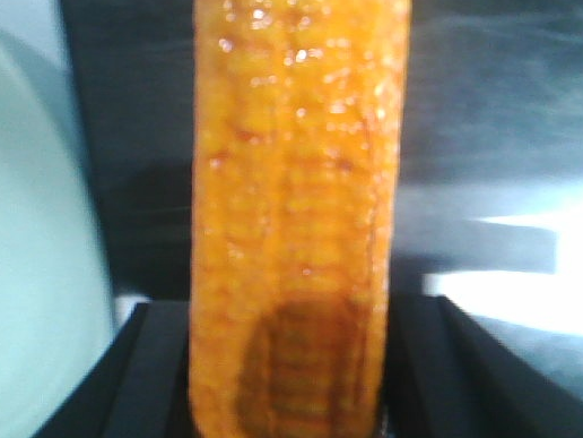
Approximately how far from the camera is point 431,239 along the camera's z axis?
13.9 centimetres

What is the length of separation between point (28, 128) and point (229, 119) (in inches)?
4.72

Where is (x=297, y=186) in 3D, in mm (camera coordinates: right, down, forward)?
(1, -5, 80)

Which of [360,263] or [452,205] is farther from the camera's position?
[452,205]

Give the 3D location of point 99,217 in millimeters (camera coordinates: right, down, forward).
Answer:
(-52, 0, 150)

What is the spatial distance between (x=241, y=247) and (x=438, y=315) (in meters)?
0.034

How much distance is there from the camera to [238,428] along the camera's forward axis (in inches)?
3.36

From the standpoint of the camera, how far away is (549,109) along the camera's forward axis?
0.128 meters

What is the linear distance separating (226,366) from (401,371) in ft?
0.088

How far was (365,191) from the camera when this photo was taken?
0.267 ft

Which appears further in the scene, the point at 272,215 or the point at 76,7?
the point at 76,7

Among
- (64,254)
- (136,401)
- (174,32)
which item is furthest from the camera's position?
(64,254)

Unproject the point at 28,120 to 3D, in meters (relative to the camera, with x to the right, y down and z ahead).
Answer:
(-0.083, -0.031, 0.173)

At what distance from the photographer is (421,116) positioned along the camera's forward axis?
0.131m

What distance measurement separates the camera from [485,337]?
0.082 metres

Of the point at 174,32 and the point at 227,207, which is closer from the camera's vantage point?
the point at 227,207

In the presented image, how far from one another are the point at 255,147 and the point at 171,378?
36mm

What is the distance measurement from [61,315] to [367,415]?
0.136 m

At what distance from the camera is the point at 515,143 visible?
0.131 meters

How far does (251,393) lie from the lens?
8.5 centimetres

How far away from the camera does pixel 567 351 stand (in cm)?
14.3

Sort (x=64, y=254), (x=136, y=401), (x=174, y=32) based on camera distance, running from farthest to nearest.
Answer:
1. (x=64, y=254)
2. (x=174, y=32)
3. (x=136, y=401)

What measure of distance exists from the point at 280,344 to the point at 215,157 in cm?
2.9
